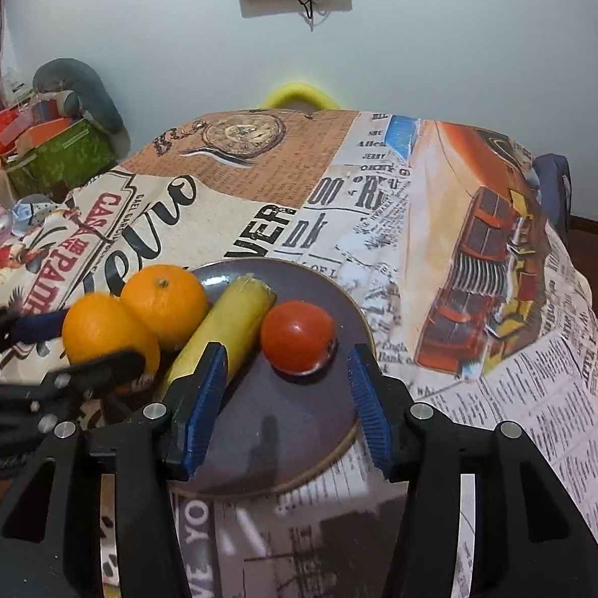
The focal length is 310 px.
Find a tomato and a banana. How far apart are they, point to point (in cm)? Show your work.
Tomato: at (298, 337), depth ≈ 17.8 cm
Banana: at (223, 333), depth ≈ 19.5 cm
Offset across the image ≈ 4.7 cm
Depth offset = 19.5 - 17.8 = 1.7 cm
Total distance = √(offset across the image² + depth offset²) = √(4.7² + 1.7²) = 5.0 cm
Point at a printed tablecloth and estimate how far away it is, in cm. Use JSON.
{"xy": [395, 223], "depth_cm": 29.7}
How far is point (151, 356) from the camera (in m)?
0.160
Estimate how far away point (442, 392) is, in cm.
17.8
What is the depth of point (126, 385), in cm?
13.7
